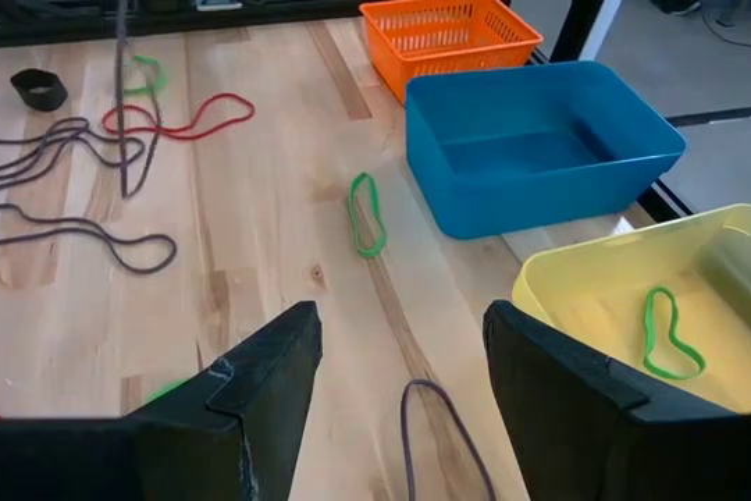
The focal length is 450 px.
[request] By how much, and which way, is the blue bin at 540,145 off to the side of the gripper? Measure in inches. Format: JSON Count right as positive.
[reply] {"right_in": 5.8}
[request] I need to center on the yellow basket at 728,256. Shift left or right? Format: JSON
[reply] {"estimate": "right"}
